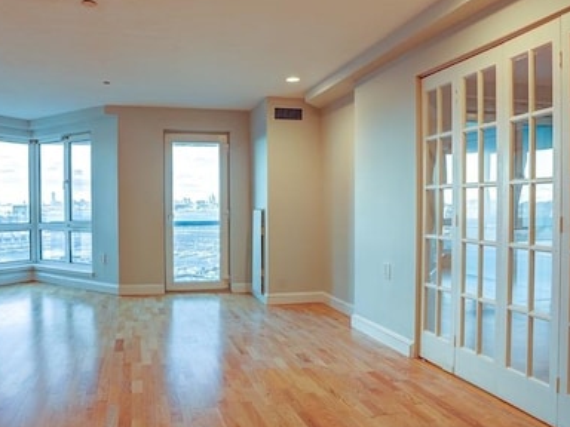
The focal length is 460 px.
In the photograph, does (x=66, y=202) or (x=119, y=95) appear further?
(x=66, y=202)

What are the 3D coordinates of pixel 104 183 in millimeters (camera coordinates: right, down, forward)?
(-2557, -431, 6341)

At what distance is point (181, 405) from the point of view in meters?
2.76

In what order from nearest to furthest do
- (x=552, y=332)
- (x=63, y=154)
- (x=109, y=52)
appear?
(x=552, y=332) → (x=109, y=52) → (x=63, y=154)

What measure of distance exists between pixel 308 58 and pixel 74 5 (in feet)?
6.81

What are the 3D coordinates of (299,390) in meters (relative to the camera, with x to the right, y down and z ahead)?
(0.08, 1.16, 3.05)

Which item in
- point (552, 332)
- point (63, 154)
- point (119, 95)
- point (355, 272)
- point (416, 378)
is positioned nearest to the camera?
point (552, 332)

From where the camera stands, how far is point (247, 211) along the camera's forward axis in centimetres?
659

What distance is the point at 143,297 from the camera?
611 cm

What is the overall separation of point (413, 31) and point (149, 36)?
199 centimetres

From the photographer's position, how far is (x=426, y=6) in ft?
10.6

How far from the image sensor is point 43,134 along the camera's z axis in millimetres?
6960

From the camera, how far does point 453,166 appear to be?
342cm

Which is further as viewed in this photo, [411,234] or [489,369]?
[411,234]

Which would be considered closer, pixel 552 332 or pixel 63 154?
pixel 552 332

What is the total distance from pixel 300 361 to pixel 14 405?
202 cm

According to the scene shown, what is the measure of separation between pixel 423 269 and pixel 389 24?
1.87 m

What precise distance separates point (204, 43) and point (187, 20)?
504 mm

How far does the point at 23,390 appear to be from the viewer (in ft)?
9.48

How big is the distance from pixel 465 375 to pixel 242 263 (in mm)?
3781

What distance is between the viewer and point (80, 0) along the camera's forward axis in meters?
2.91

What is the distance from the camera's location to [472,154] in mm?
3274

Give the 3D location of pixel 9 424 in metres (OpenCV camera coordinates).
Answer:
(-1.53, 1.17, 2.42)
